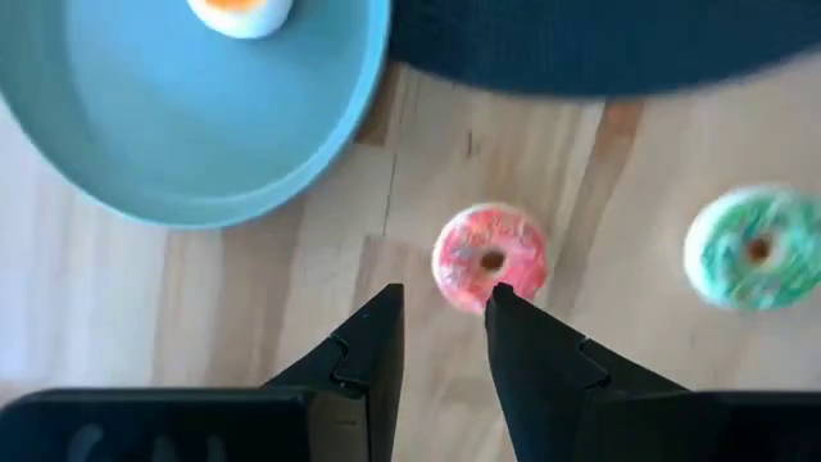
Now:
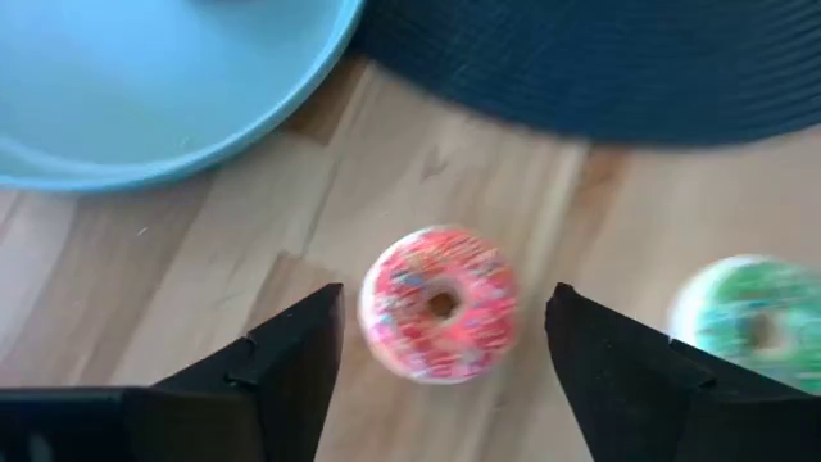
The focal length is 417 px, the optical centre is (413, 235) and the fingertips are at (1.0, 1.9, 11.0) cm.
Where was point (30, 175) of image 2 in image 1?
[184, 218]
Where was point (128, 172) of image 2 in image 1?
[247, 198]
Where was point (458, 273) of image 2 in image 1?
[499, 242]
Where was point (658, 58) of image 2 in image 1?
out of view
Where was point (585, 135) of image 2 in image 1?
[600, 93]
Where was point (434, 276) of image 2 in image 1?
[482, 246]
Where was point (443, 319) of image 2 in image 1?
[494, 271]
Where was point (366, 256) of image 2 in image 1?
[432, 227]
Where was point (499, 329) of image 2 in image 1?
[534, 276]
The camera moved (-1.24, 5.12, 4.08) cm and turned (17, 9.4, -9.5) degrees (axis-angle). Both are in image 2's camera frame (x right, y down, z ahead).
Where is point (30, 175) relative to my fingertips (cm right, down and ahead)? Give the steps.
Match in image 1: (184, 218)
Lens distortion: small
Corrected for the turn = (184, 218) rotated by (-17, -9.4, 9.5) degrees = (75, 299)
Disparity in y = 299 − 175 = 124 px
Pixels from centre = 299 − 235 = 64 px
Depth = (focal length × move down − pixels from centre × move ahead) / disparity = (417 × 5.12 − 64 × 4.08) / 124 = (2135.04 − 261.12) / 124 = 1873.92 / 124 = 15.1 cm
Right of the camera ≈ -14.1 cm
Down from the camera ≈ -2.2 cm
From the fingertips = (right, down, depth) − fingertips = (-14.1, -2.2, 15.1) − (1.0, 1.9, 11.0) = (-15.1, -4.1, 4.1) cm
If I closed now, would that point be between the fingertips? no
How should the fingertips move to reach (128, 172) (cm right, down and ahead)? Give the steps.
Match in image 1: (247, 198)
Lens distortion: small
Corrected for the turn = (247, 198) rotated by (-17, -9.4, 9.5) degrees = (158, 289)
Disparity in y = 289 − 172 = 117 px
Pixels from centre = 289 − 235 = 54 px
Depth = (focal length × move down − pixels from centre × move ahead) / disparity = (417 × 5.12 − 54 × 4.08) / 117 = (2135.04 − 220.32) / 117 = 1914.72 / 117 = 16.4 cm
Right of the camera = (x − centre x) × depth / focal length = (128 − 413) × 16.4 / 417 = -11.2 cm
Down from the camera = (y − centre y) × depth / focal length = (172 − 235) × 16.4 / 417 = -2.5 cm
From the fingertips = (right, down, depth) − fingertips = (-11.2, -2.5, 16.4) − (1.0, 1.9, 11.0) = (-12.2, -4.4, 5.4) cm
If I closed now, would that point be between the fingertips? no
